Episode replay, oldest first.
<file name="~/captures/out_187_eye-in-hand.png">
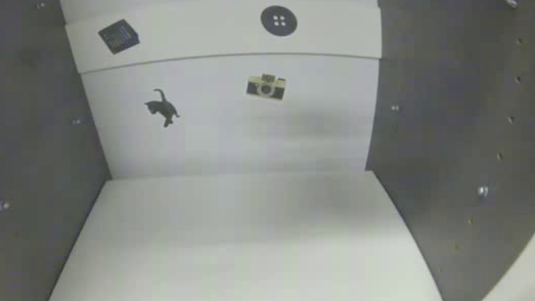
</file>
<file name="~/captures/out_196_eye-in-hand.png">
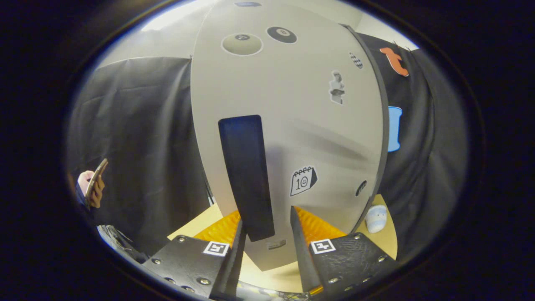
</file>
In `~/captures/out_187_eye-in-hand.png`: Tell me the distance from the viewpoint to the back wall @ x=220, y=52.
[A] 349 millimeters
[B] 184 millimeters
A

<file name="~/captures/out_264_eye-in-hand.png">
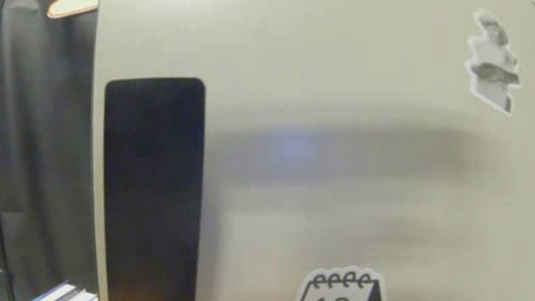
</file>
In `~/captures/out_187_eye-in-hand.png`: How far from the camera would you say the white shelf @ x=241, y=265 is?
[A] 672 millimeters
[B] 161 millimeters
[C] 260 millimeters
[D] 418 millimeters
C

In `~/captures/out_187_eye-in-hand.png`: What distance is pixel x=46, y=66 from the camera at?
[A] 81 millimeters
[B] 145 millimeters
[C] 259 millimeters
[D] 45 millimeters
C

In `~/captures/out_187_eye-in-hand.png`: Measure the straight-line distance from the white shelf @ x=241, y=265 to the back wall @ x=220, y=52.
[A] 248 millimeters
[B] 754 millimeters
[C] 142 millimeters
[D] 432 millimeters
A

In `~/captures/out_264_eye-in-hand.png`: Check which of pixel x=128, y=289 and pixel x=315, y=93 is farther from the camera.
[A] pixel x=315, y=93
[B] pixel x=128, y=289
A

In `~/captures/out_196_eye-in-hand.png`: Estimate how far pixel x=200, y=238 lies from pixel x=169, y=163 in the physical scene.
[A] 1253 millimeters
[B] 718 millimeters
B

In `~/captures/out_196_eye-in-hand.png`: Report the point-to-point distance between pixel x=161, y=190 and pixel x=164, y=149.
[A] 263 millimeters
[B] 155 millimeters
A

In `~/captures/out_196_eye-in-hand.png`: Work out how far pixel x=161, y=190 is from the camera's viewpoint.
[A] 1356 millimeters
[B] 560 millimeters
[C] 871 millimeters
B

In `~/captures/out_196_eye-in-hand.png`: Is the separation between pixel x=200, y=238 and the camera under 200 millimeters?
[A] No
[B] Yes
B

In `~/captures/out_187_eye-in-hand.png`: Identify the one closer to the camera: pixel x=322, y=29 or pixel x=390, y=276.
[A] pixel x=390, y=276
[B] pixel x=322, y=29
A

